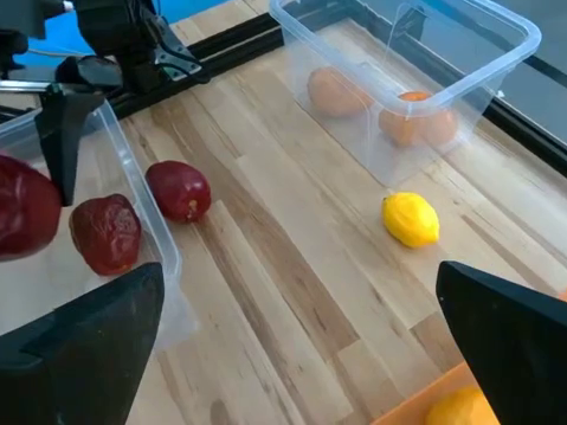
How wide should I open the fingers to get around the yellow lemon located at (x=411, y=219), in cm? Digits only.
5.4
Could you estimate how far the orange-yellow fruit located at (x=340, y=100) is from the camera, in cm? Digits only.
45.3
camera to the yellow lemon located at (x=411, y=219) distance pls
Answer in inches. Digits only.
15.9
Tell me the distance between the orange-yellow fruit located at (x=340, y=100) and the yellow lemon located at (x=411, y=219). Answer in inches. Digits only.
6.4
